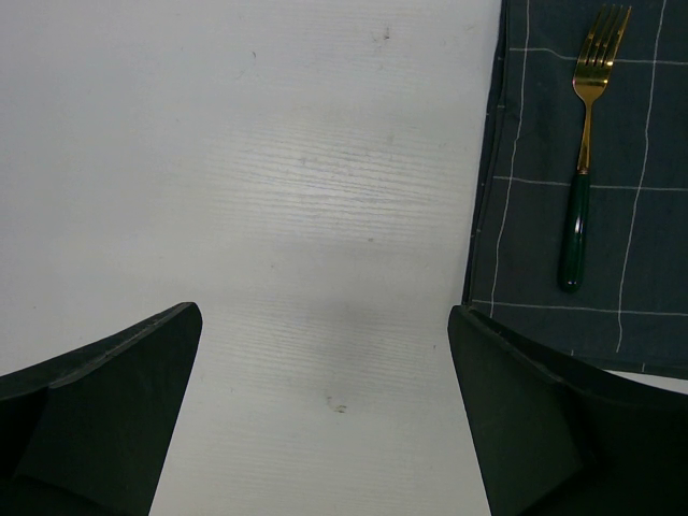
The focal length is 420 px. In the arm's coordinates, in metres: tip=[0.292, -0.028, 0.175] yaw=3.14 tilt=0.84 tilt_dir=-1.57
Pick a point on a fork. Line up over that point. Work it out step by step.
Fork: at (600, 45)
Where the gripper would land: (334, 279)
Error right in the picture ≈ 0.183 m
Error up in the picture ≈ 0.162 m
Picture right, in the arm's axes = (cos(yaw), sin(yaw)) = (cos(3.14), sin(3.14)) = (-1.000, 0.002)
Picture up, in the arm's axes = (-sin(yaw), cos(yaw)) = (-0.002, -1.000)
Move = error right × picture right + error up × picture up = 0.183 × (-1.000, 0.002) + 0.162 × (-0.002, -1.000) = (-0.183, -0.162) m
Goal = tip + move = (0.292, -0.028) + (-0.183, -0.162) = (0.109, -0.190) m
Length of the move = √((-0.183)² + (-0.162)²) = 0.244 m
Lined up already (within 0.02 m)? 0.244 ≥ 0.02, so no
